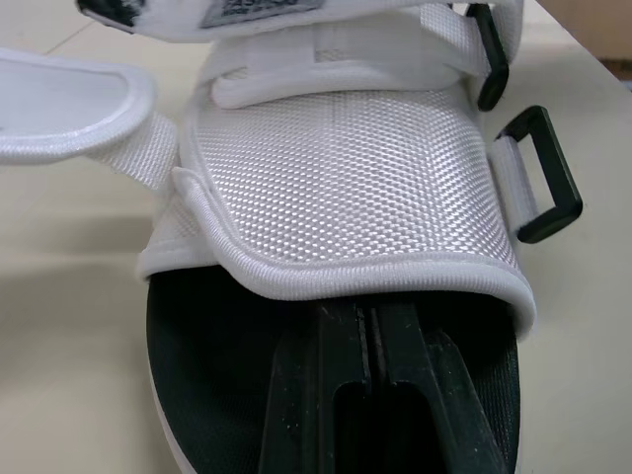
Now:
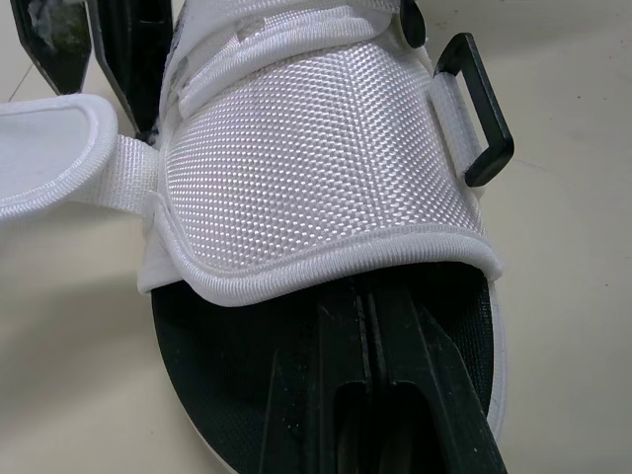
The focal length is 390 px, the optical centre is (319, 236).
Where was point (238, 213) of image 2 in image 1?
[294, 208]
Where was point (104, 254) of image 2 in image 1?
[95, 242]
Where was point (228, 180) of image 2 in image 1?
[287, 176]
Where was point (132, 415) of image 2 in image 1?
[83, 419]
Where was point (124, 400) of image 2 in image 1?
[78, 400]
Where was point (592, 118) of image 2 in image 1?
[597, 224]
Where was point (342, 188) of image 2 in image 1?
[407, 204]
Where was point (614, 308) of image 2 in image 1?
[618, 401]
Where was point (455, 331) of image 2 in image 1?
[478, 382]
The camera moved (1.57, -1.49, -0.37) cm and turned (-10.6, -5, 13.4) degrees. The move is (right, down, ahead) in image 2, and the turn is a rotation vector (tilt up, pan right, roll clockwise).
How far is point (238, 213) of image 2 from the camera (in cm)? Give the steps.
Match in image 1: (294, 208)
Lens distortion: small
Without the rotation = (294, 208) rotated by (10.6, 5, -13.4) degrees = (313, 137)
Parallax in y = 137 − 213 = -76 px
Pixels from centre = 137 − 236 = -99 px
Depth = (focal length × move down − pixels from centre × move ahead) / parallax = (390 × (-1.49) − (-99) × (-0.37)) / (-76) = (-581.1 − 36.63) / (-76) = -617.73 / (-76) = 8.1 cm
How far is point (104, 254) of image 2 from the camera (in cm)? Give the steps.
Match in image 1: (95, 242)
Lens distortion: small
Without the rotation = (95, 242) rotated by (10.6, 5, -13.4) degrees = (136, 217)
Parallax in y = 217 − 254 = -37 px
Pixels from centre = 217 − 236 = -19 px
Depth = (focal length × move down − pixels from centre × move ahead) / parallax = (390 × (-1.49) − (-19) × (-0.37)) / (-37) = (-581.1 − 7.03) / (-37) = -588.13 / (-37) = 15.9 cm
